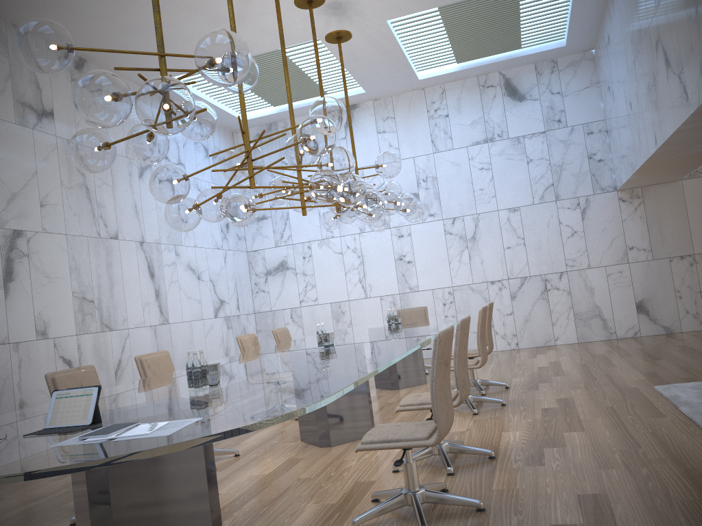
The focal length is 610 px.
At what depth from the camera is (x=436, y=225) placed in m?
11.2

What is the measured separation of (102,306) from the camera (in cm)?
796

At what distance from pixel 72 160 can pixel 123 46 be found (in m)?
5.10

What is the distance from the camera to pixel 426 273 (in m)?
11.3

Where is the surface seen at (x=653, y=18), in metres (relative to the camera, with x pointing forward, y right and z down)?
(6.37, 3.17, -2.57)

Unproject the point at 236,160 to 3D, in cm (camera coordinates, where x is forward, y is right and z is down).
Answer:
(510, -96, -86)

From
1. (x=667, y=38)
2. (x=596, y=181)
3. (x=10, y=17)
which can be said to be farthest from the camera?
(x=596, y=181)

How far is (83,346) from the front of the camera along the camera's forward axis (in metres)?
7.54

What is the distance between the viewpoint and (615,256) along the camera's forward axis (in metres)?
10.4

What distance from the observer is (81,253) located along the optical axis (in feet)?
25.4

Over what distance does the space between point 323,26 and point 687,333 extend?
7.45 metres

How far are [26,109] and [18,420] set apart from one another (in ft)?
17.6

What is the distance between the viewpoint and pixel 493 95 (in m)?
11.0

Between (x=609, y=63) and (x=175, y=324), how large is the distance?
780cm

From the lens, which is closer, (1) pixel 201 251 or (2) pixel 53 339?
(2) pixel 53 339

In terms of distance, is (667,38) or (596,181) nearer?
(667,38)

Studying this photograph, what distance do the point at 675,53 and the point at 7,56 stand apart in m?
7.18

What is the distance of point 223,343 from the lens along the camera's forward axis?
427 inches

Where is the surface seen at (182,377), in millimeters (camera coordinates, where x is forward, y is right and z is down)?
(4320, -1196, 811)

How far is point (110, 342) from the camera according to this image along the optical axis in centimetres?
800

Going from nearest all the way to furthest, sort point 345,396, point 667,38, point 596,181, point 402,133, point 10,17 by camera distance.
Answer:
point 345,396, point 667,38, point 10,17, point 596,181, point 402,133

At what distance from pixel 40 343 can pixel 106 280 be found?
1.42 meters

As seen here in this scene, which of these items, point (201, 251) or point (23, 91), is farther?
point (201, 251)
